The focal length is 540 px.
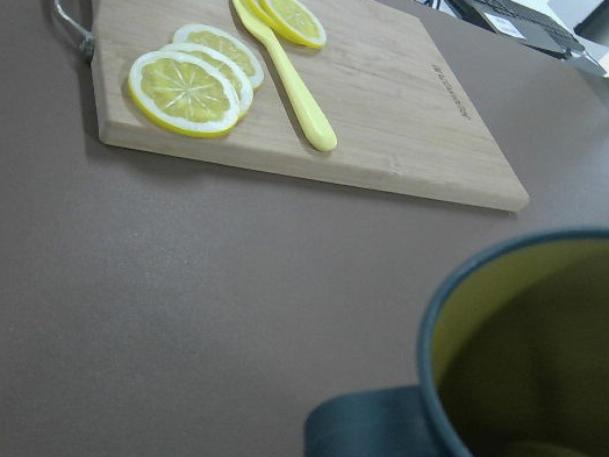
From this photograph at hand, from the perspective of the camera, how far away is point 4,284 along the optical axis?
0.200 metres

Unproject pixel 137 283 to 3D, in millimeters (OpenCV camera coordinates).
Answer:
(-71, 23, 228)

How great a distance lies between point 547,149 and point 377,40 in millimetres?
225

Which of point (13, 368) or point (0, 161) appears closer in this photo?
point (13, 368)

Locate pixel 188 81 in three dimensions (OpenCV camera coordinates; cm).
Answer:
(-6.1, -7.7, 28.8)

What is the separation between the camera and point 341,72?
0.401 m

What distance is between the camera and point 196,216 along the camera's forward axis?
0.268 metres

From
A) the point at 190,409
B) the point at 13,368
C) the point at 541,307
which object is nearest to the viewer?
the point at 541,307

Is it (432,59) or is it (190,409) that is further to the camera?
(432,59)

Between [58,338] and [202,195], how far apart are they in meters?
0.107

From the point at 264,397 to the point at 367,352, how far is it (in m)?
0.066

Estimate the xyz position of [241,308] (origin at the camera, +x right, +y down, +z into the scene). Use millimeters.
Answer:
(-29, 37, 247)

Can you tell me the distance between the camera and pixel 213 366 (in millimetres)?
222

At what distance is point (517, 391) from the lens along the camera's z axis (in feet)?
0.487

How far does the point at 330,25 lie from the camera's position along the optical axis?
445mm

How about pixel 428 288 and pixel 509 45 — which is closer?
pixel 428 288

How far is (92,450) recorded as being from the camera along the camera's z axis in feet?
0.590

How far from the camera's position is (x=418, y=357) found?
10.5cm

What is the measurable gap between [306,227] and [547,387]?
0.176m

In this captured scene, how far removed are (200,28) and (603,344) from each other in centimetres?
28.7

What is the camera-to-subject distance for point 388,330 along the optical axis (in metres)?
0.287

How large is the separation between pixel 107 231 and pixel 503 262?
0.176m

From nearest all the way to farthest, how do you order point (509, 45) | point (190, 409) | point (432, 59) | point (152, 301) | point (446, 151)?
point (190, 409), point (152, 301), point (446, 151), point (432, 59), point (509, 45)
